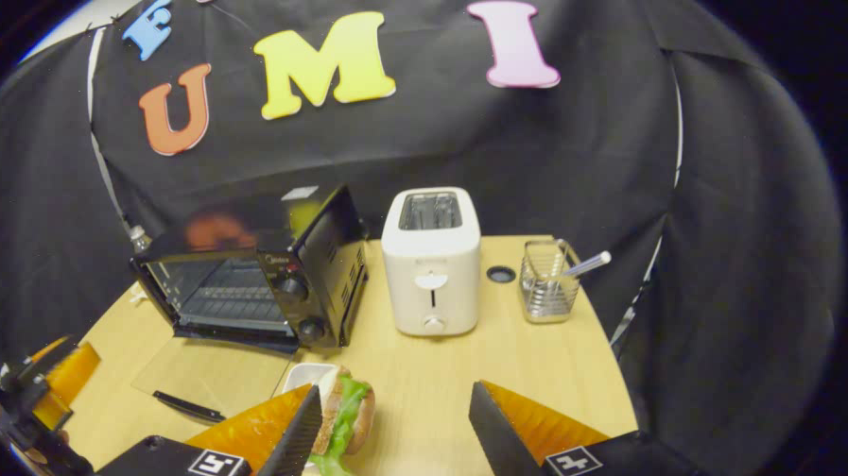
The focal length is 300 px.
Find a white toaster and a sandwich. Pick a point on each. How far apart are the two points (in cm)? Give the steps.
White toaster: at (431, 259), depth ≈ 36.5 cm
Sandwich: at (345, 419), depth ≈ 22.8 cm
Offset in the image plane ≈ 18.4 cm
Depth offset = 36.5 − 22.8 = 13.7 cm
Straight-line distance = √(offset in the image plane² + depth offset²) = √(18.4² + 13.7²) = 22.9 cm
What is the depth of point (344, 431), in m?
0.221
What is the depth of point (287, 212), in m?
0.403
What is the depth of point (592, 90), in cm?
45.4
